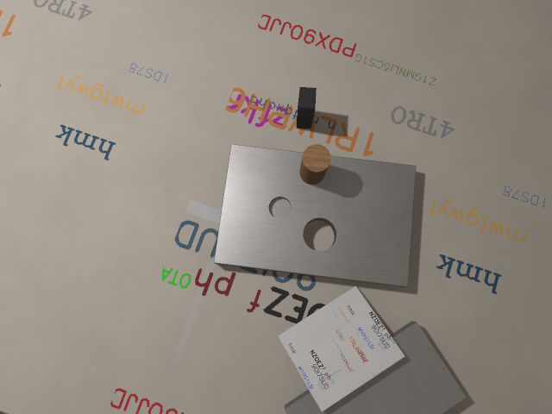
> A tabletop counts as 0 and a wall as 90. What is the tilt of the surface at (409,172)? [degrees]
0
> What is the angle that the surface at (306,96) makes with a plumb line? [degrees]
90
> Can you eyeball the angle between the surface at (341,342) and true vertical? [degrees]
74
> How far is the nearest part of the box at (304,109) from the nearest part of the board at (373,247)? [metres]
0.028
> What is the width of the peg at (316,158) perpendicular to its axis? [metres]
0.023
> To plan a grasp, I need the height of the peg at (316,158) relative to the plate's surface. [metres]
0.046
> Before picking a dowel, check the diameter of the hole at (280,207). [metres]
0.020
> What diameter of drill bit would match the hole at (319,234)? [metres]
0.030
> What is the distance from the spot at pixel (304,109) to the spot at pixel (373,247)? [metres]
0.135
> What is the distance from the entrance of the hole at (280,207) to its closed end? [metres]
0.005
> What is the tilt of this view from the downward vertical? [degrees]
10
